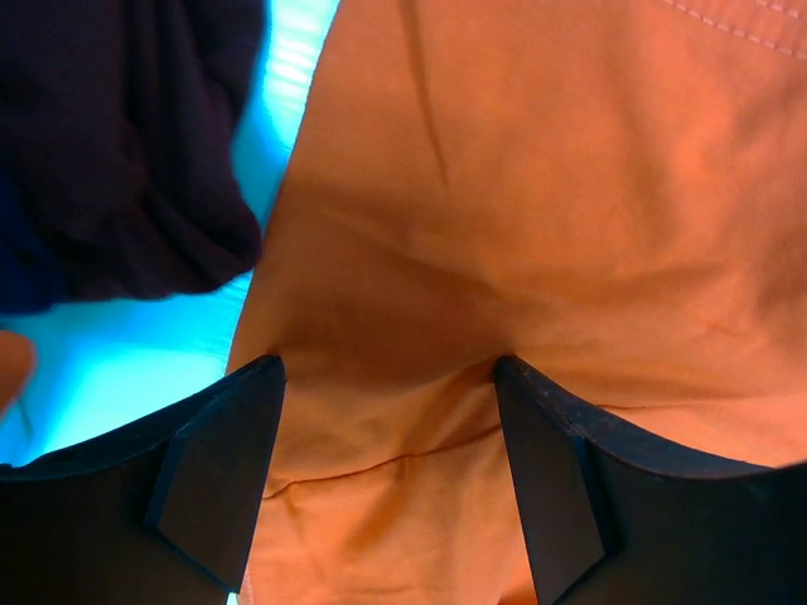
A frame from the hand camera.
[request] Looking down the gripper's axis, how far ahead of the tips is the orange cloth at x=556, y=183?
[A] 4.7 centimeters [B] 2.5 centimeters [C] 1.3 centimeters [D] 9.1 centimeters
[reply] [B]
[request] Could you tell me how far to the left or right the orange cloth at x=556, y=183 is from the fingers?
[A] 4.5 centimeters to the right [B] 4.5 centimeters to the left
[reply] [A]
